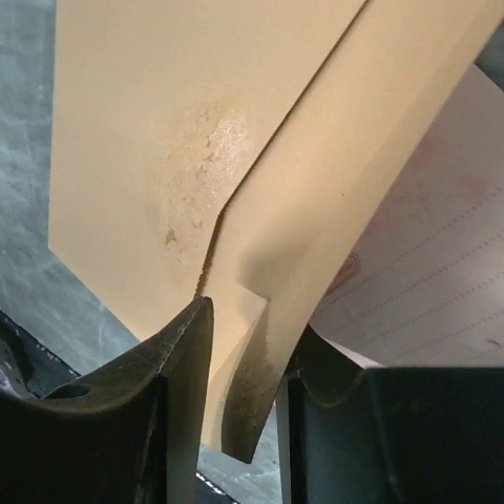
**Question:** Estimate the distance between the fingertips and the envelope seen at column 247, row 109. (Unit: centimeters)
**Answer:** 6.3 cm.

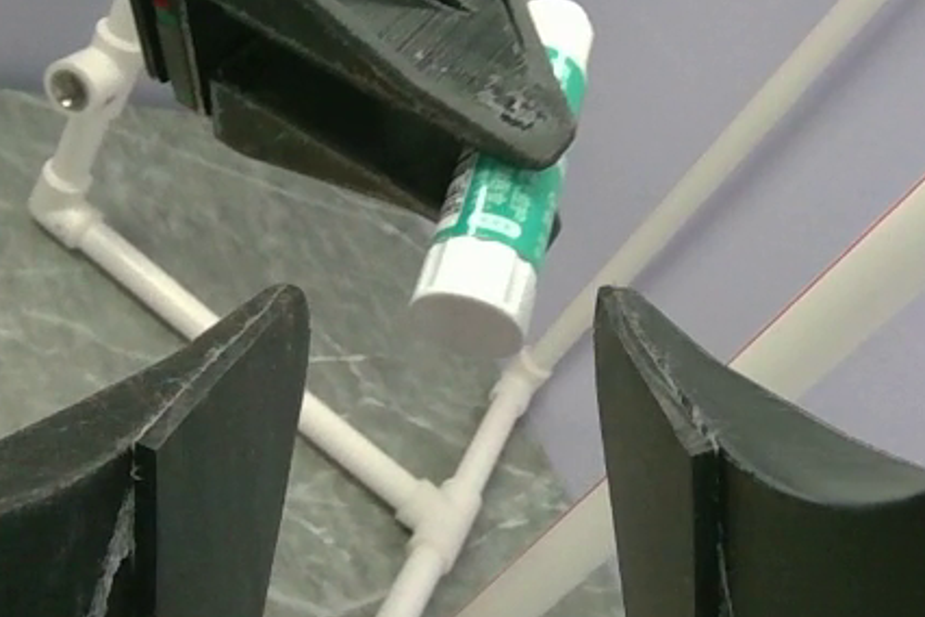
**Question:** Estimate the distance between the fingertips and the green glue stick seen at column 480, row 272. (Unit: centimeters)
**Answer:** 0.8 cm.

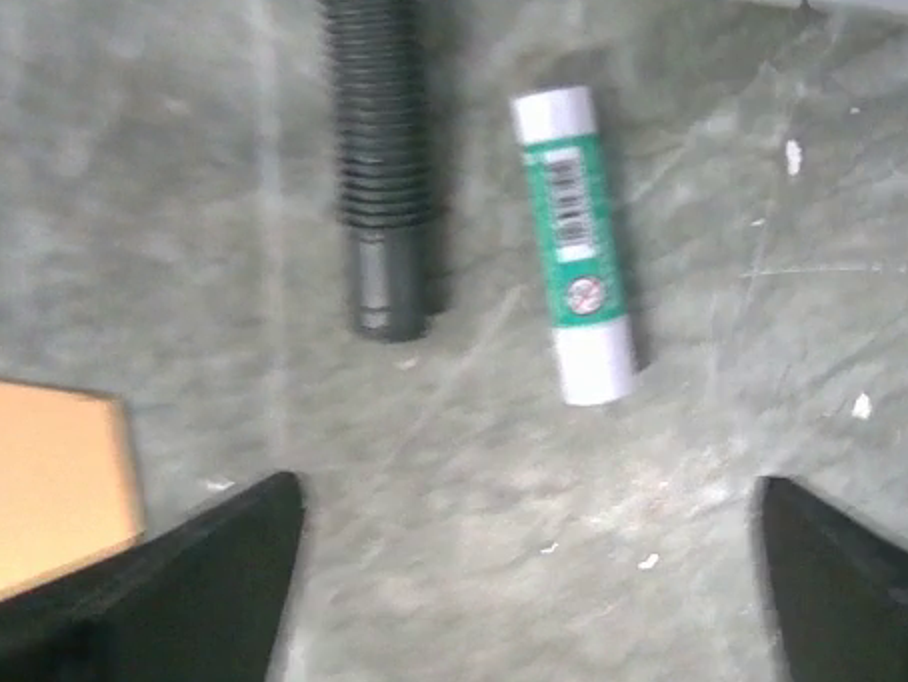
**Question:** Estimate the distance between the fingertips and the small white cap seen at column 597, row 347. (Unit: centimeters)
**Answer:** 8.8 cm.

